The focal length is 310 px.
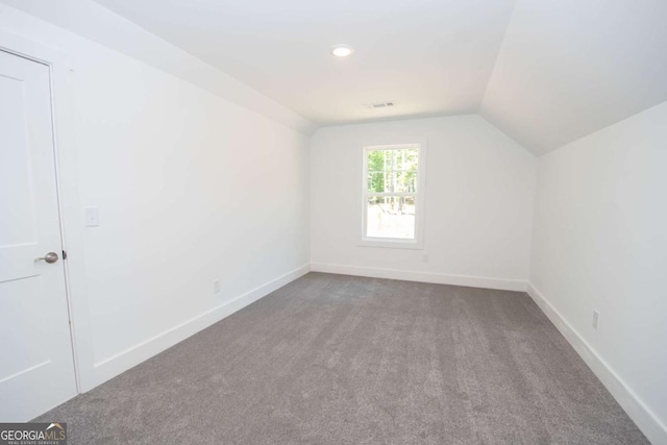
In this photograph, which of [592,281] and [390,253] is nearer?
[592,281]

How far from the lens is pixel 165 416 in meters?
1.77

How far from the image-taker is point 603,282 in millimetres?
2223

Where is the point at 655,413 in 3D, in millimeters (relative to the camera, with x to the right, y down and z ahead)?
(1694, 1005, 1607)

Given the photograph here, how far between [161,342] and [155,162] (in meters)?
1.46

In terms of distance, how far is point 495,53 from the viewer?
7.68ft

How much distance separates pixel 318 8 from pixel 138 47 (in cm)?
133

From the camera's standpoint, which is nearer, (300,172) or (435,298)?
(435,298)

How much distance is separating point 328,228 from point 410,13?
3555 millimetres

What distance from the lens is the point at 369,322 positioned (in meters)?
3.13

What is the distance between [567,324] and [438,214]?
82.6 inches

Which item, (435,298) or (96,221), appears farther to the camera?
(435,298)

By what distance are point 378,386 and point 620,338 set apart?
1.60 meters

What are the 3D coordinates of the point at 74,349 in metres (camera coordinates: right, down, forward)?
(-1.64, 0.81, 1.93)

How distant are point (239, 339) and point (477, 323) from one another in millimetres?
2340

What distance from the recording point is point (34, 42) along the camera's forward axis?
168cm

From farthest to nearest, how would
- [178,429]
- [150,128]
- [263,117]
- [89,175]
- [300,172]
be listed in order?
[300,172], [263,117], [150,128], [89,175], [178,429]

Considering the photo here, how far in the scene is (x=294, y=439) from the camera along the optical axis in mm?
1615

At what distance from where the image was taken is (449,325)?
3.05m

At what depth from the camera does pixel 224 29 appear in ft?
6.75

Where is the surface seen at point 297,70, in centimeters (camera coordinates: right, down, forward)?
(-32, -135, 270)

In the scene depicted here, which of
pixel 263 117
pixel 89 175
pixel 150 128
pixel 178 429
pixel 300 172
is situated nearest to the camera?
pixel 178 429

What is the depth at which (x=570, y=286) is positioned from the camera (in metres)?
2.80
